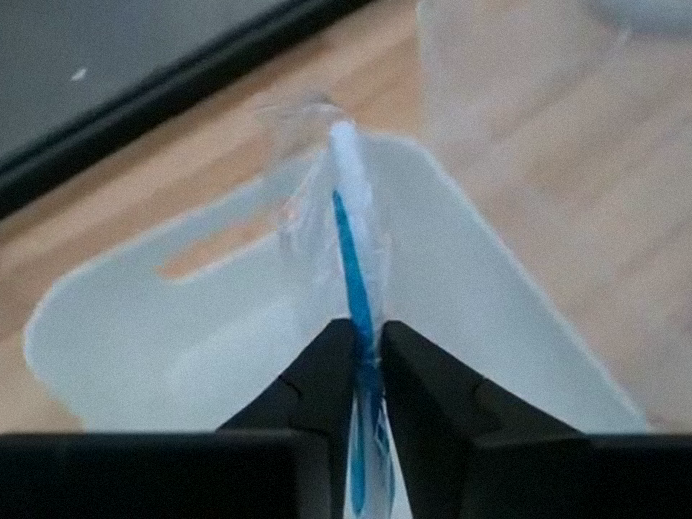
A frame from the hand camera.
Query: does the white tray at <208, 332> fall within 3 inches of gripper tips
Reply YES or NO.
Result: NO
